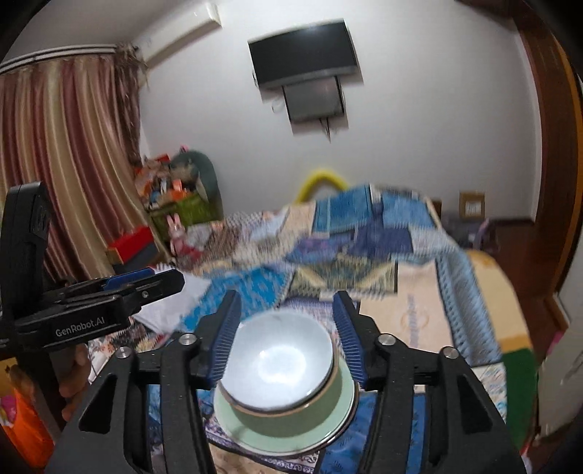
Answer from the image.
The z-distance from the camera to the green bowl at pixel 291,419 is 0.22 m.
The z-distance from the camera to the spot at pixel 296,268 is 0.57 m.
The z-distance from the camera to the spot at pixel 314,154 is 1.60 m.
The z-distance from the camera to the white bowl at pixel 278,358 is 0.29 m.
The z-distance from the camera to the screen at pixel 302,58 is 1.19 m.
